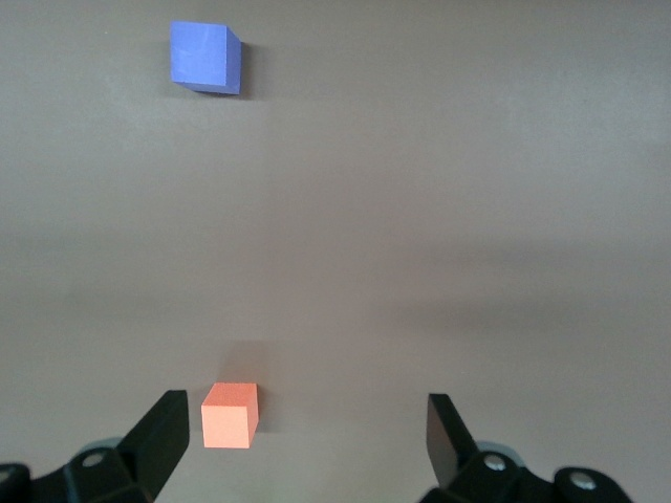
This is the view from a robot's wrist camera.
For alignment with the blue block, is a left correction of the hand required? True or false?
true
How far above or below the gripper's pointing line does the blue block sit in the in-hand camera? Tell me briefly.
About 24.1 cm up.
